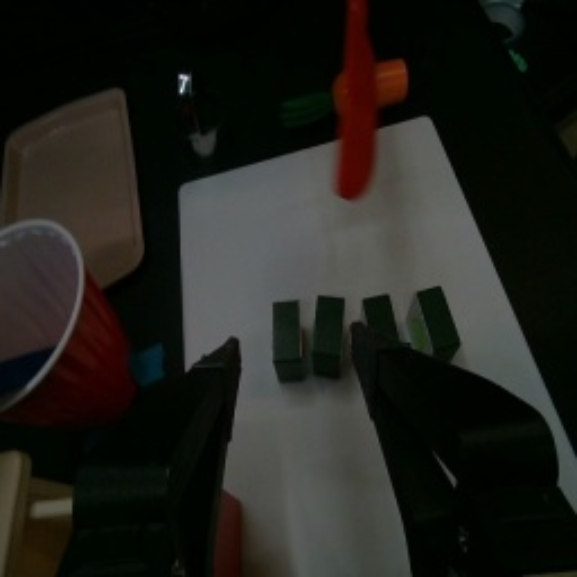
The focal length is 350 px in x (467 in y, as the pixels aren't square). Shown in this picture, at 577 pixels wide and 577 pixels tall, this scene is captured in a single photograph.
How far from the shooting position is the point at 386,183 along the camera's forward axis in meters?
0.32

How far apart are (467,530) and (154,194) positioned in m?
0.34

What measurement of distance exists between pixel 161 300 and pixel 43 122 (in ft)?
0.78

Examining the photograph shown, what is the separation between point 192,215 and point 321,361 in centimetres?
16.8

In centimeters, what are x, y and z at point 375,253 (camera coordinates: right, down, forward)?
(7.1, -2.3, 29.3)

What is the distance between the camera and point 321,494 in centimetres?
22.5

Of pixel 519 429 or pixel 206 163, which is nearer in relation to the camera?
pixel 519 429

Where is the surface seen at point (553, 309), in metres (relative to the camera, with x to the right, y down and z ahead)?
(0.197, 0.011, 0.258)

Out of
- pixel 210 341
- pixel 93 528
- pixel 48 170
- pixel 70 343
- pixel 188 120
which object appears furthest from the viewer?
pixel 48 170

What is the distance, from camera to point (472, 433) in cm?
7.4

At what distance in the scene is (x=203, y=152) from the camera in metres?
0.34

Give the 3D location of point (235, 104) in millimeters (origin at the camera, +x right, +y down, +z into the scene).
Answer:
(-60, -152, 378)

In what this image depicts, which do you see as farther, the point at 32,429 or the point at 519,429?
the point at 32,429

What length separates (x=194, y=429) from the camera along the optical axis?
0.09m

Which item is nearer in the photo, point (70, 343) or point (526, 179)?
point (70, 343)

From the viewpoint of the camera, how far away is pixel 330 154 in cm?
33.9

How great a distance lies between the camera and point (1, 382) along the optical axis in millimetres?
178

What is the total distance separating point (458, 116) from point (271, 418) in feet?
0.94

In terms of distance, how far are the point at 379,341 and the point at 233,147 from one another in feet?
0.92

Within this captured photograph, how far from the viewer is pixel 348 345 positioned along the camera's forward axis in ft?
0.87

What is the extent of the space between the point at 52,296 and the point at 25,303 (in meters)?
0.01

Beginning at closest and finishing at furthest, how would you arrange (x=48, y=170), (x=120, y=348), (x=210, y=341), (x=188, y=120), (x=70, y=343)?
(x=70, y=343), (x=120, y=348), (x=210, y=341), (x=188, y=120), (x=48, y=170)

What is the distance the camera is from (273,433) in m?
0.24
